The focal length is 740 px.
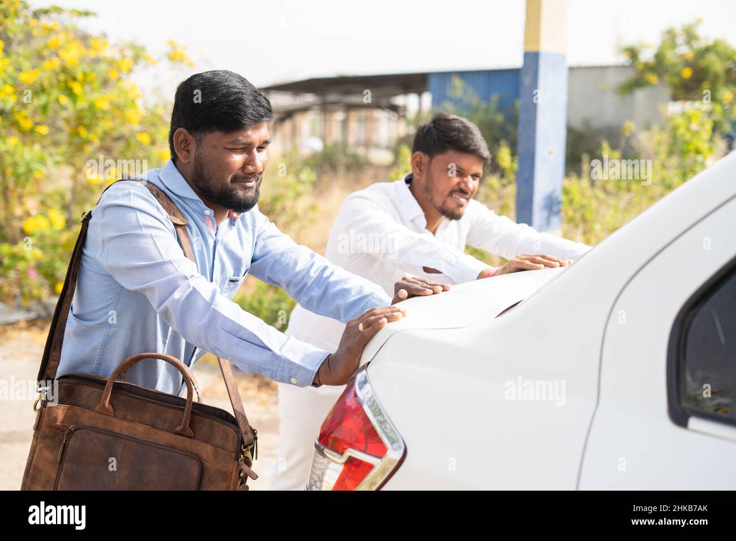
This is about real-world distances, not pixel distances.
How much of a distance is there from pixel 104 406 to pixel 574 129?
19757 millimetres

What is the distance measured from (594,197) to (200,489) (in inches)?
225

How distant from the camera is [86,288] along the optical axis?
2.18 meters

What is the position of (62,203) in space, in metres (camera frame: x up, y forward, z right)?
(0.63, 6.91, -2.85)

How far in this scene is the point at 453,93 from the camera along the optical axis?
18.6 metres

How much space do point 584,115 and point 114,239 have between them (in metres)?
20.0

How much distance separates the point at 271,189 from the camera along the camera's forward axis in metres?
7.52

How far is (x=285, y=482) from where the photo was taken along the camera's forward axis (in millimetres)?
3080

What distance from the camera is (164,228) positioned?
2096 millimetres

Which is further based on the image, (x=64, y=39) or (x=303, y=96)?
(x=303, y=96)

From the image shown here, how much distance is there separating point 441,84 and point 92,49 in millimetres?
14787

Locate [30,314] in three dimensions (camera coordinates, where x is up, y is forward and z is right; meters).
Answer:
(-0.40, 6.72, -3.07)

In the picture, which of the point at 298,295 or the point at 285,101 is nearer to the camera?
the point at 298,295

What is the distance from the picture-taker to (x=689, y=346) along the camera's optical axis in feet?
4.42

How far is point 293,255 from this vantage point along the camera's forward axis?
2660 millimetres

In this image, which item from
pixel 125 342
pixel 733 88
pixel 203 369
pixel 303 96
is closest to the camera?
pixel 125 342

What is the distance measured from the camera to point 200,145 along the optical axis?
90.0 inches

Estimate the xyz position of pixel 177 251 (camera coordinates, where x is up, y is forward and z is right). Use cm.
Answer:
(5, 207, -53)

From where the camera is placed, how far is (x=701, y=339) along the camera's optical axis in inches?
53.2

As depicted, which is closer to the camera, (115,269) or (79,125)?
(115,269)

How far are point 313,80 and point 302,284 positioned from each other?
21934mm

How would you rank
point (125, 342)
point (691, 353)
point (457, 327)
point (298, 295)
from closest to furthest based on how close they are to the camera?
point (691, 353) < point (457, 327) < point (125, 342) < point (298, 295)

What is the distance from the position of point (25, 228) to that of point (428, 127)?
3.78 m
